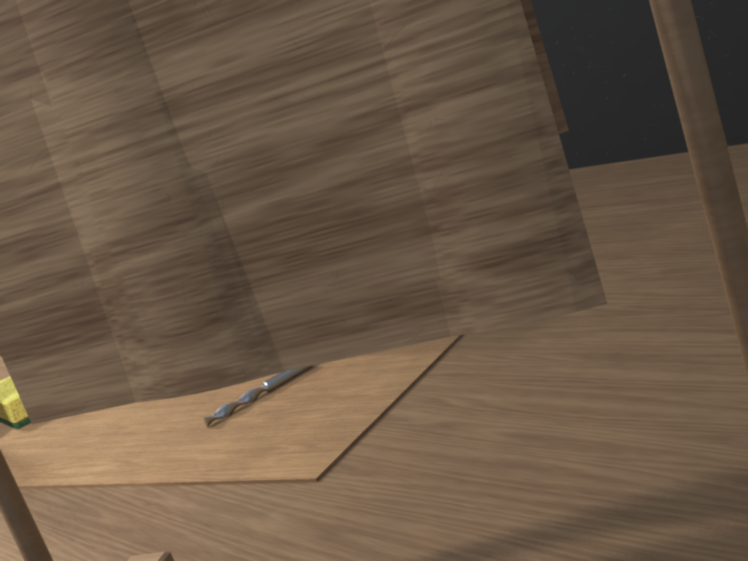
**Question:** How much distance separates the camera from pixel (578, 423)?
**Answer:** 23.6 inches

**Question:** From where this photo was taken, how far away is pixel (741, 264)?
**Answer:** 13.9 inches

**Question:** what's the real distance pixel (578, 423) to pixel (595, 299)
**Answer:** 10.0 inches

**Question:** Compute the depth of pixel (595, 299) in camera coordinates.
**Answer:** 14.3 inches

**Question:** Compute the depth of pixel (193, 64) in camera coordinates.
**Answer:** 15.1 inches

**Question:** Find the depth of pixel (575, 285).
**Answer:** 14.3 inches

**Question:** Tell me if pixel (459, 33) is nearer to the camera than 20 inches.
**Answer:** yep

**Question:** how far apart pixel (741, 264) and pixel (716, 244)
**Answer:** 0.4 inches

